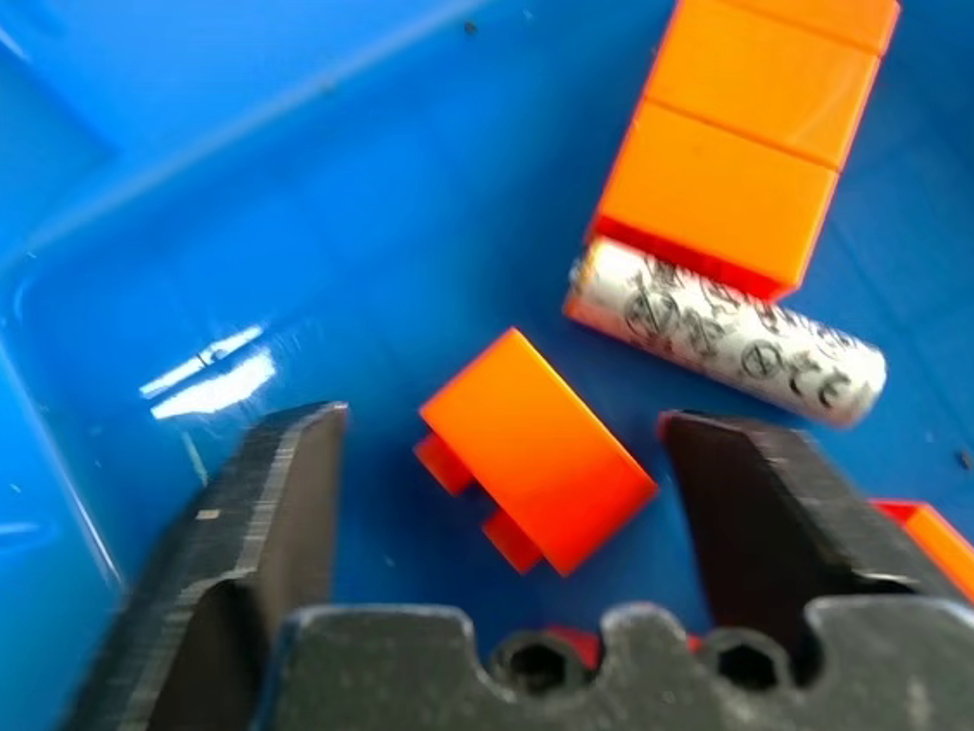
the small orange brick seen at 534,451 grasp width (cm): 2
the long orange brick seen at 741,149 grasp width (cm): 2
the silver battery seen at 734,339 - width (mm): 13
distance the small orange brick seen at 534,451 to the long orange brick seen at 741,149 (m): 0.05
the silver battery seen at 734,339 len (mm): 48
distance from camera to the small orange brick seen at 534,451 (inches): 4
